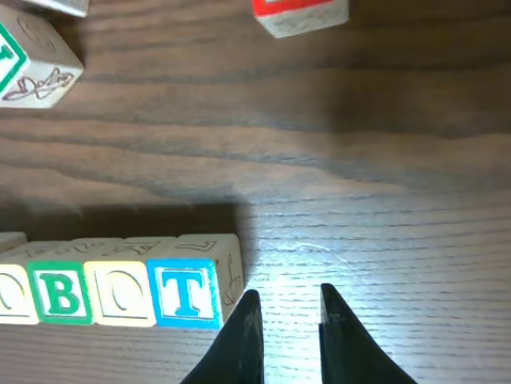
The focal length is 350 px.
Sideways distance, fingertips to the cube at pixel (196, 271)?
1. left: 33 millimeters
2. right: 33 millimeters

1

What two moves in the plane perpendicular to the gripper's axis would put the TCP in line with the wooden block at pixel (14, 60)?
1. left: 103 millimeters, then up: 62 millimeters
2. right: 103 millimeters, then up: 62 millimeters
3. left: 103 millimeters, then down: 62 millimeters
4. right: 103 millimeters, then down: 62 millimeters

1

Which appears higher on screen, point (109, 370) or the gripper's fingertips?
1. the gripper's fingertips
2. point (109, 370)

1

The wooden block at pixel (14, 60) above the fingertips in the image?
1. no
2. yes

2

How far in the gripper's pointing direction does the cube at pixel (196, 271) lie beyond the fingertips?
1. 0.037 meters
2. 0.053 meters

1

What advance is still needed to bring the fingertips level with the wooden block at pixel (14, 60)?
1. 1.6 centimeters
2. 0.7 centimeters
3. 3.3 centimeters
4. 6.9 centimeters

4

